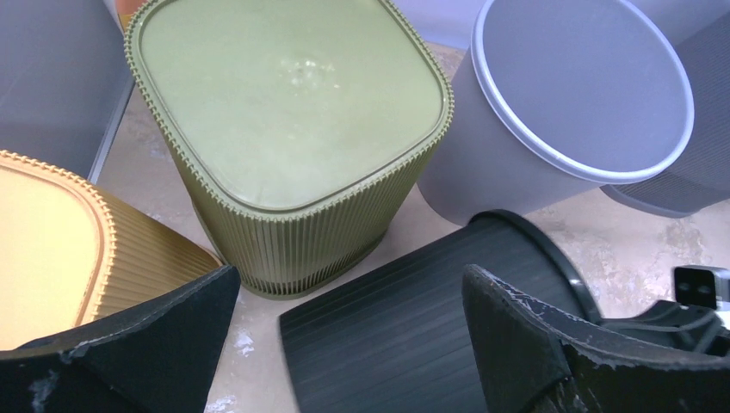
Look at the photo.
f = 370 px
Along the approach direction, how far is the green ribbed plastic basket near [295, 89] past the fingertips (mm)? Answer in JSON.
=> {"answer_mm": 154}
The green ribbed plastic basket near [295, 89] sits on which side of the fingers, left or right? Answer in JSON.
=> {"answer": "left"}
